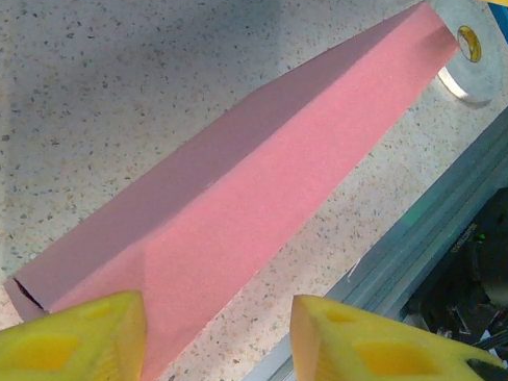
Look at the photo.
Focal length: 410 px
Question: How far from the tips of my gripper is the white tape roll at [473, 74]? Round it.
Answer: 44 cm

